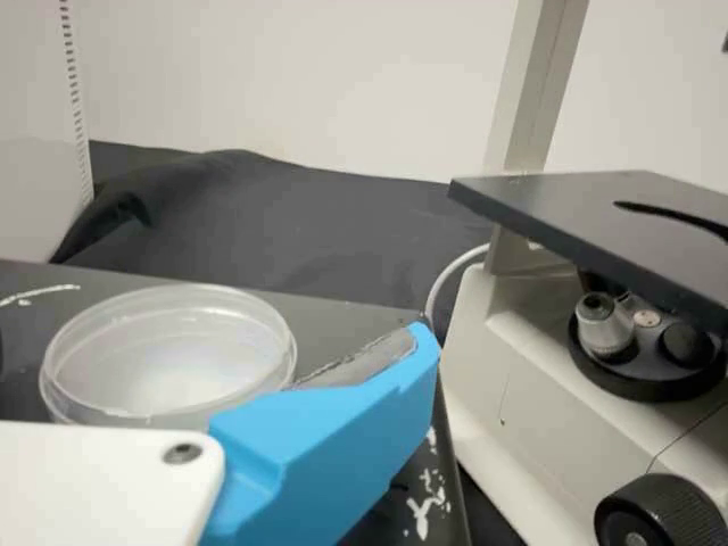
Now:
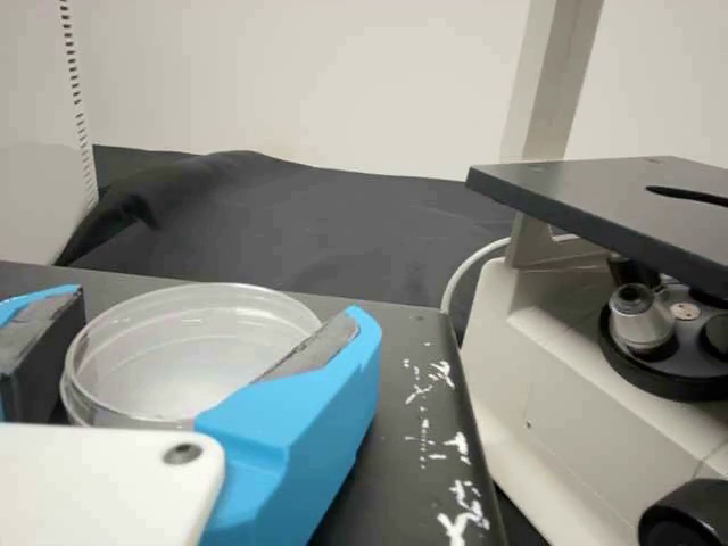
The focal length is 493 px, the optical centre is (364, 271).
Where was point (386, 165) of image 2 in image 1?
[378, 167]
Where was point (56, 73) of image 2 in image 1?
[54, 72]
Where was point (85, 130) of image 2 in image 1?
[82, 128]
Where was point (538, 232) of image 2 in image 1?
[515, 240]
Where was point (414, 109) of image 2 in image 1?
[407, 113]
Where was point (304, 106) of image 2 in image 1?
[298, 107]
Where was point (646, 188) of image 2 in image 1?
[614, 203]
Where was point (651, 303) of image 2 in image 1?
[611, 311]
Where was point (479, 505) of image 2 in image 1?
[443, 490]
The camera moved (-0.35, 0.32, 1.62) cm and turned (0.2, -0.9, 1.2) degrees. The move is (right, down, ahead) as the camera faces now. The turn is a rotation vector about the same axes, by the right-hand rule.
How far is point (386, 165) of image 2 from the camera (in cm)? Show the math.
In image 1: (378, 167)
Lens distortion: small
Without the rotation = (378, 167) rotated by (-0.2, 0.9, -1.2) degrees = (384, 168)
Disparity in y = 168 - 165 = 3 px, too small to triangulate
Estimated depth ≈ 105.6 cm
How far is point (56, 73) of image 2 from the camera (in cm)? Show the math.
In image 1: (54, 72)
Lens distortion: small
Without the rotation = (54, 72) rotated by (-0.2, 0.9, -1.2) degrees = (61, 82)
Disparity in y = 82 - 73 = 9 px, too small to triangulate
Estimated depth ≈ 50.3 cm
